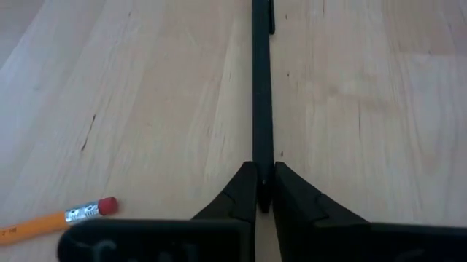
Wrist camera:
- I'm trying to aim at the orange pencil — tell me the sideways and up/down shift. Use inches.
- 3 inches left, 0 inches down.
